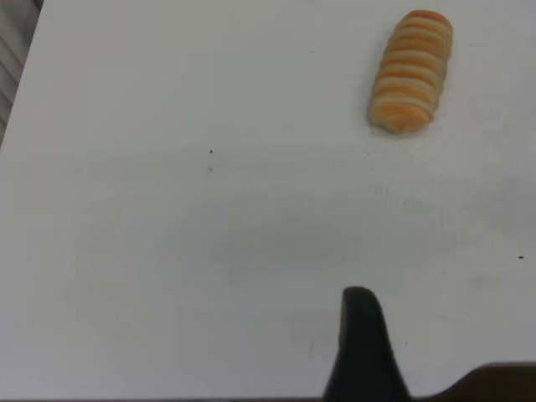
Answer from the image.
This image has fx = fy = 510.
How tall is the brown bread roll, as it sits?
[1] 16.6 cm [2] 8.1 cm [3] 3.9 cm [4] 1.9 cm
3
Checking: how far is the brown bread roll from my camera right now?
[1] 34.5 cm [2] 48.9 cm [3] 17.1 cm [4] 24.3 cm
2
